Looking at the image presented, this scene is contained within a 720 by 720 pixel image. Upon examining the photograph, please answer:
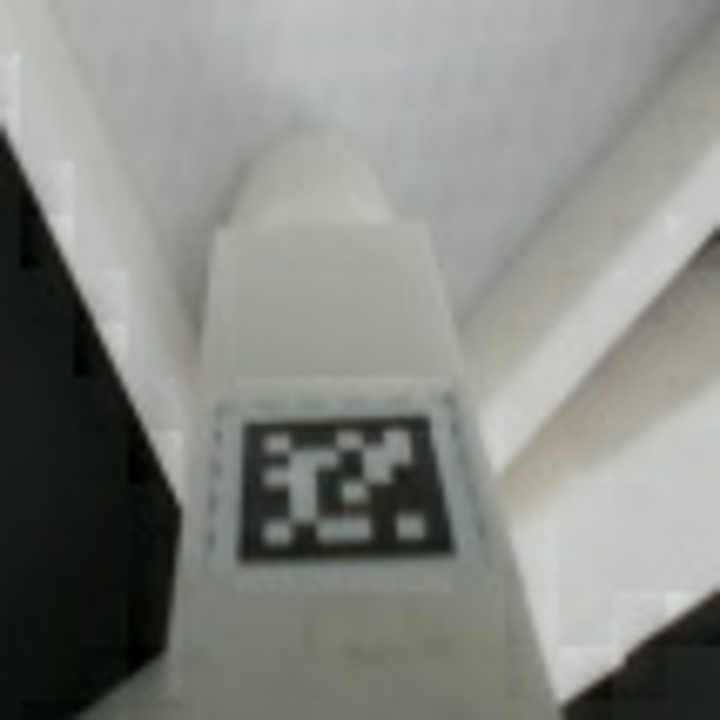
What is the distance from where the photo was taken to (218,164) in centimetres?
18.5

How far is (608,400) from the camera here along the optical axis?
180 mm

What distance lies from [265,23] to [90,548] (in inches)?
2.57

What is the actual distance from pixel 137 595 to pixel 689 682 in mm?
110

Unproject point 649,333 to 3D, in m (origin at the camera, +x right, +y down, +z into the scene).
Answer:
(0.049, -0.002, 0.186)

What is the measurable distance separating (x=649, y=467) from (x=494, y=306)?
0.031 m

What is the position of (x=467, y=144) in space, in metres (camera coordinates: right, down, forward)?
(0.019, -0.021, 0.188)

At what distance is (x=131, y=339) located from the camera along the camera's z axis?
16.2 cm

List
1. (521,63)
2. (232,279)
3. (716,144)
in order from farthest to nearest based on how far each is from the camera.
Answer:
(521,63), (716,144), (232,279)

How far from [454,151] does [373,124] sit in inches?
0.57

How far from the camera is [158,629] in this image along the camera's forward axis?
0.204 metres

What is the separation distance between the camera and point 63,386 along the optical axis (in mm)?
193

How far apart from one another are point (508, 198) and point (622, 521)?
0.038 m

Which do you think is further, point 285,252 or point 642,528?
point 642,528

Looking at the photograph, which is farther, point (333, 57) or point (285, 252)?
point (333, 57)

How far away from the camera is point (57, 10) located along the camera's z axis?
0.178 meters

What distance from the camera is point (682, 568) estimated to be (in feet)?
0.584

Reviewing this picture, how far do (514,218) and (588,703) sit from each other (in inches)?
2.38

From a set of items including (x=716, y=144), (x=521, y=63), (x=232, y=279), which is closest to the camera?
(x=232, y=279)

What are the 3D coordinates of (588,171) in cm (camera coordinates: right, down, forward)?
(4.0, -1.8, 19.1)

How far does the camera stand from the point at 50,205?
157mm

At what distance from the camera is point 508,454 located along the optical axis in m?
0.171

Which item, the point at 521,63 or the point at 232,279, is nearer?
the point at 232,279
